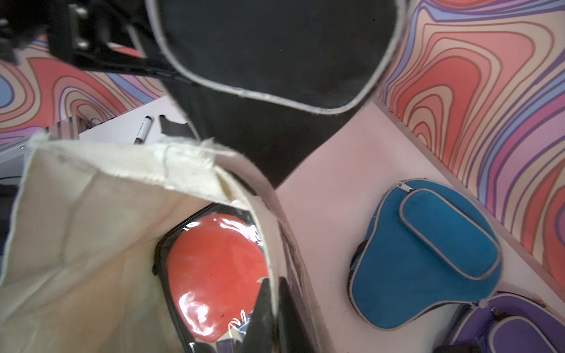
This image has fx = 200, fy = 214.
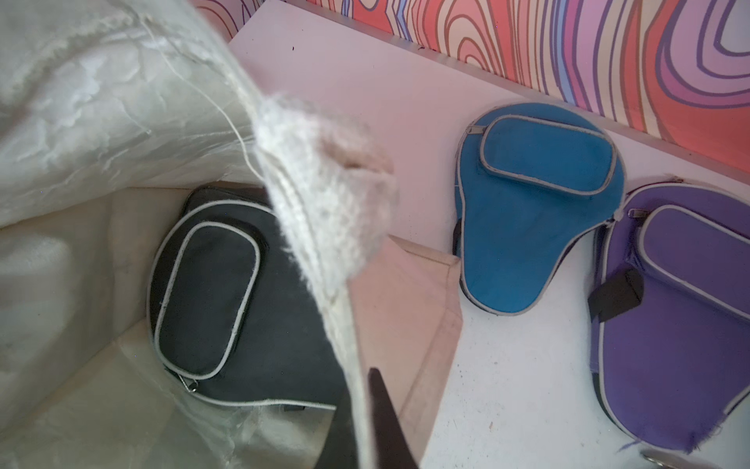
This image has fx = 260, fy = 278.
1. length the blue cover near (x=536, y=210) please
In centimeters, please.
26.0 centimeters
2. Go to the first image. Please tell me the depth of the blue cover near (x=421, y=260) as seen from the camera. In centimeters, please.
33.0 centimeters
